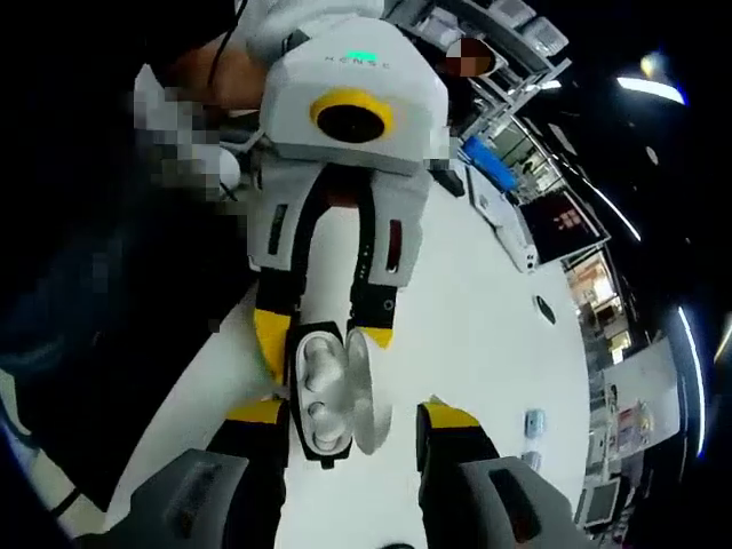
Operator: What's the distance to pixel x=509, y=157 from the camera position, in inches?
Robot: About 171.8 in from the camera.
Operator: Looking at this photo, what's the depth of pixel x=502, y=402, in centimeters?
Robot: 23.9 cm or so.
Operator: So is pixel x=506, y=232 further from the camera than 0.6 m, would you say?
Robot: No.
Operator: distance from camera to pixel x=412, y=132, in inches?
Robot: I'd estimate 2.8 in.
